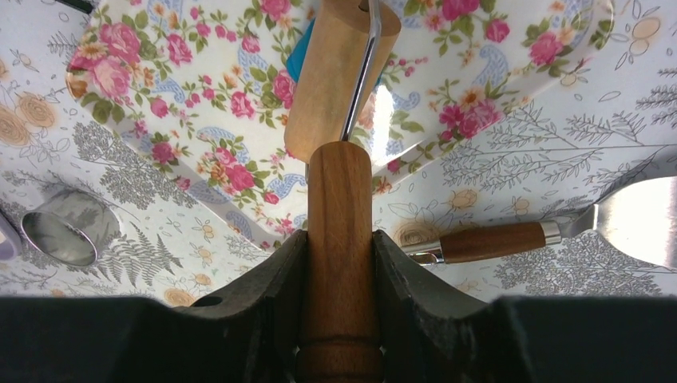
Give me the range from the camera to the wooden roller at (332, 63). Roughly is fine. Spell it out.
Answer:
one hundred sixty-seven millimetres
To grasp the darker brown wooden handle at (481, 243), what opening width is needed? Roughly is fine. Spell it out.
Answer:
twenty-four millimetres
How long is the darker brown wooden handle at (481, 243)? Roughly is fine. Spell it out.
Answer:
seventy-six millimetres
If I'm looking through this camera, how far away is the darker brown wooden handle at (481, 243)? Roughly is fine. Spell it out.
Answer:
two hundred seventy-three millimetres
